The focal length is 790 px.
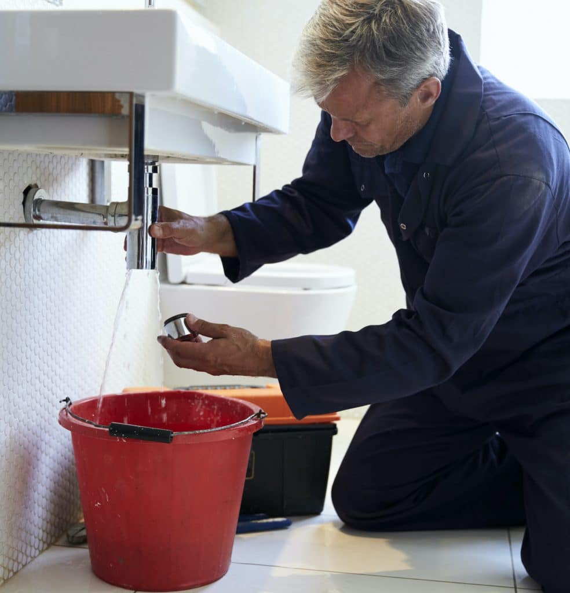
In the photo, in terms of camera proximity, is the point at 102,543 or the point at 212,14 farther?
the point at 212,14

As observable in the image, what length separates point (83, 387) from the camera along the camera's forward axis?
145 cm

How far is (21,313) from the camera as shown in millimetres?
1196

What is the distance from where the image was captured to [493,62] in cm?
245

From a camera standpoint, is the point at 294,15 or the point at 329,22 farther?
the point at 294,15

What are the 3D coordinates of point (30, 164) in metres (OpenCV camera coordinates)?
(-0.39, -0.20, 1.19)

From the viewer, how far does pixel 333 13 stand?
1.03 meters

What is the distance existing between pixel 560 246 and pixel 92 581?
0.88 metres

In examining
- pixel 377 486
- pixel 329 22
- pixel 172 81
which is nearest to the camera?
pixel 172 81

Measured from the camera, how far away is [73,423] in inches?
45.0

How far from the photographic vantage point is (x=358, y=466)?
1.49 m

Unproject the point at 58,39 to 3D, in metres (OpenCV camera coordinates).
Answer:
(-0.24, -0.27, 0.82)

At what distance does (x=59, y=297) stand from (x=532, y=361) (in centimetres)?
78

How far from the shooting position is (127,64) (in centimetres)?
81

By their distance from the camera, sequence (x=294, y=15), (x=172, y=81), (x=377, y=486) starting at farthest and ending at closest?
(x=294, y=15)
(x=377, y=486)
(x=172, y=81)

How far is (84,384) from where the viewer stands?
1.46m

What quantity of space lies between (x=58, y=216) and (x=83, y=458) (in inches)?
14.2

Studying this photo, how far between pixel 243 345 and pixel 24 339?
0.37 metres

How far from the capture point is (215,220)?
1347 millimetres

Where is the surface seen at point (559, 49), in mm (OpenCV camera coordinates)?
(845, -761, 2420)

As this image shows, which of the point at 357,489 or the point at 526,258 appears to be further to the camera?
the point at 357,489

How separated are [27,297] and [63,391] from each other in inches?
9.0

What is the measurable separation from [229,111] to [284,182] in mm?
1502
